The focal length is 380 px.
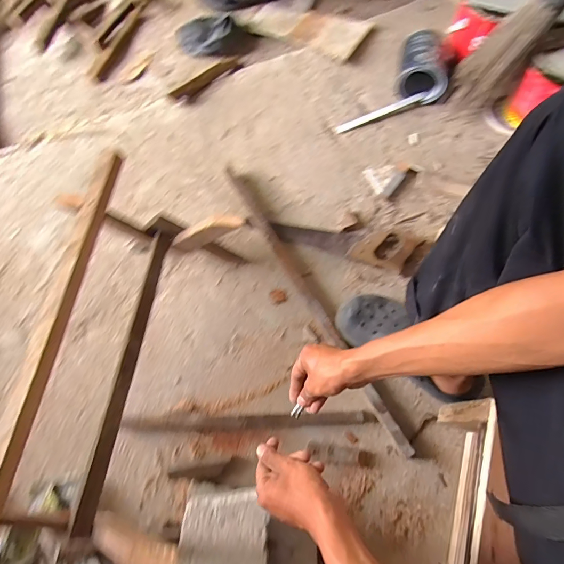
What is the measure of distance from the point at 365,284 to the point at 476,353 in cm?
44.1

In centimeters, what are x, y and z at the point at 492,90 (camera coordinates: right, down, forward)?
(48.1, -43.8, 85.9)

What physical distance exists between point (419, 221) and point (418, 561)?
62.8 cm

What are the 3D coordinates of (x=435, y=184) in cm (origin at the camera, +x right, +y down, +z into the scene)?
(34.4, -21.8, 84.2)

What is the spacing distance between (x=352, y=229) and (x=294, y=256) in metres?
0.144

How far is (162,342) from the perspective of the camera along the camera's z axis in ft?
2.484

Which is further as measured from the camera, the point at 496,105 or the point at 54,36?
the point at 54,36

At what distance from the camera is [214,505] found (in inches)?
20.72

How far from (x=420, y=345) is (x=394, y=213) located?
0.510 m

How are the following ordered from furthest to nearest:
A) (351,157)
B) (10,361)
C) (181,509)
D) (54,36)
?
(54,36)
(351,157)
(10,361)
(181,509)

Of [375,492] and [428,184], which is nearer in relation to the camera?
[375,492]

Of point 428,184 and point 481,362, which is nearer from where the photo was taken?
point 481,362

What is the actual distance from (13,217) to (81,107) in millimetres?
395

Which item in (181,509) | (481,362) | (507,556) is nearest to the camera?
(481,362)

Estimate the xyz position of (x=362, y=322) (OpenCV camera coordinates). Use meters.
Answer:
(0.146, 0.074, 0.684)

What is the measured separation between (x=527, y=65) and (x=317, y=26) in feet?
1.790

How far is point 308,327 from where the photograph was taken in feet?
2.442

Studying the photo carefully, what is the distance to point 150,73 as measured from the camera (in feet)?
3.567

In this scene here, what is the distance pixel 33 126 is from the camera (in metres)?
1.012

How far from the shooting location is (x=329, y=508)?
400 mm

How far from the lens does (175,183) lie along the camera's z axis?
0.887 metres

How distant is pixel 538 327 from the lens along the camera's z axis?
0.301 m

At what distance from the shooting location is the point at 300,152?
90.6 cm
